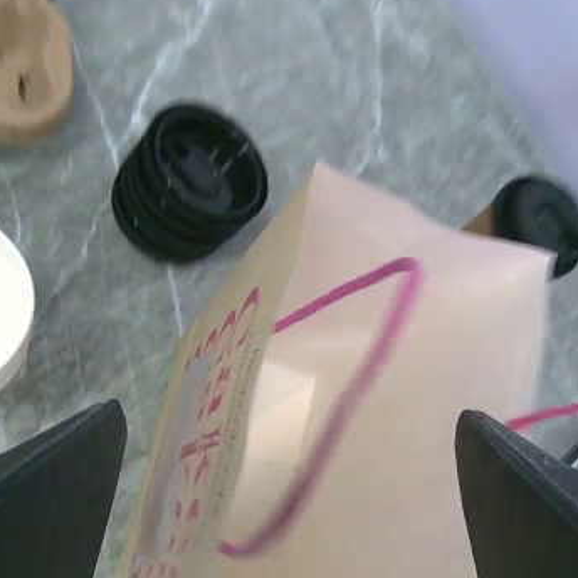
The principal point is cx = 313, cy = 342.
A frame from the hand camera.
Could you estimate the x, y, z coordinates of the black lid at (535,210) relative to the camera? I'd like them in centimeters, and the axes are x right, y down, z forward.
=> 17.4, -10.3, 51.5
